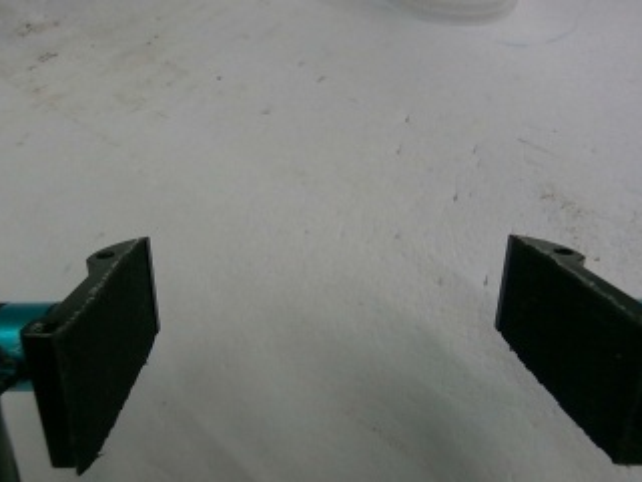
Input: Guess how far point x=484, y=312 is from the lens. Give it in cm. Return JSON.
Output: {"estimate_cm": 12.5}
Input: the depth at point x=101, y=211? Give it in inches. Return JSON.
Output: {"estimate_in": 5.4}
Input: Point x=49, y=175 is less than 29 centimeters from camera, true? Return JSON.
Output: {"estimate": true}
